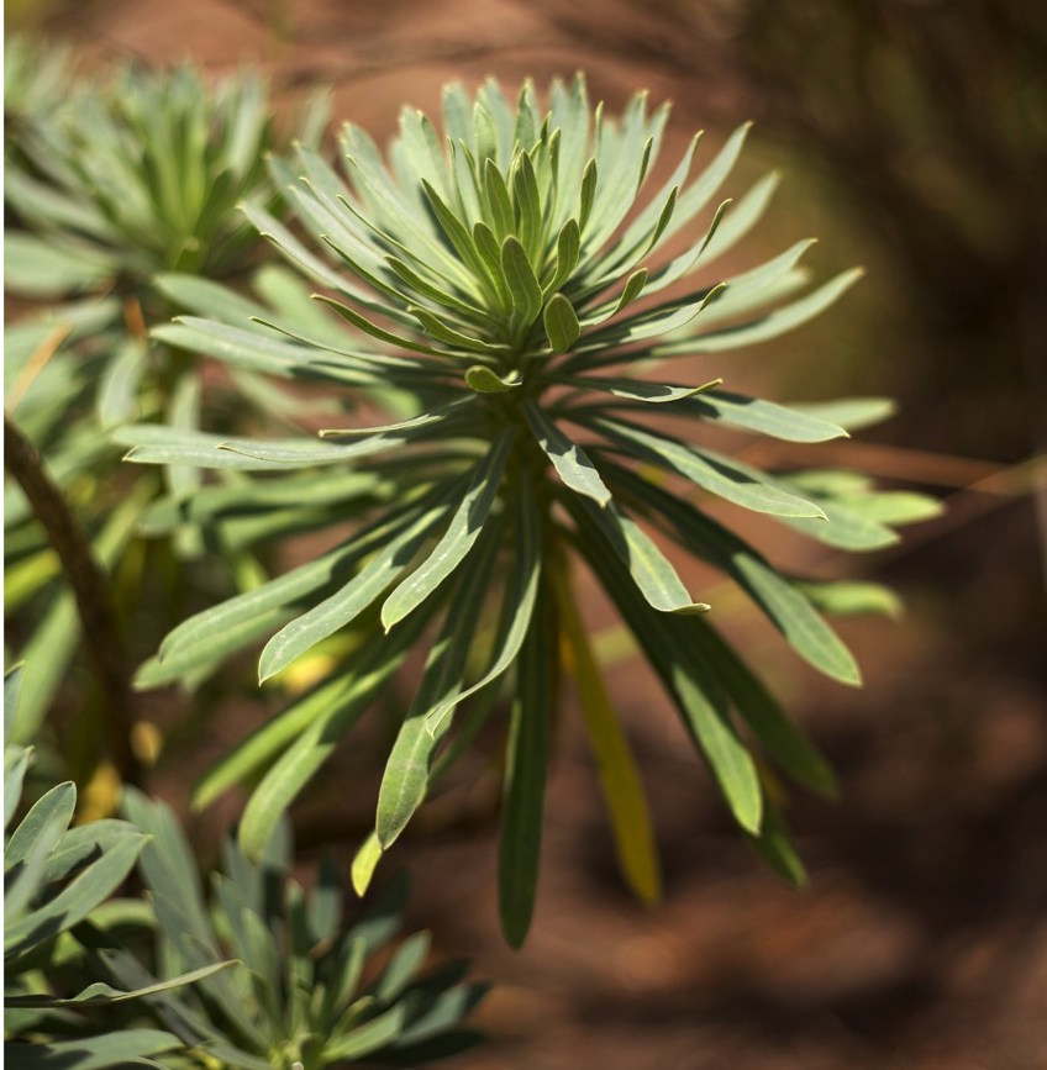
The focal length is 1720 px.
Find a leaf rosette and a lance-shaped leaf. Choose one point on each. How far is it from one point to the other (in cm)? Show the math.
Leaf rosette: at (524, 459), depth: about 33.2 cm
Lance-shaped leaf: at (525, 779), depth: about 30.9 cm
Difference in the image plane: about 5.8 cm
Depth difference = 33.2 - 30.9 = 2.3 cm
Straight-line distance = sqrt(difference in the image plane^2 + depth difference^2) = sqrt(5.8^2 + 2.3^2) = 6.2 cm
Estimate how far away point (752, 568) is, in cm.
31.9
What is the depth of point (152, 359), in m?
0.38
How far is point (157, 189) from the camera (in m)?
0.37
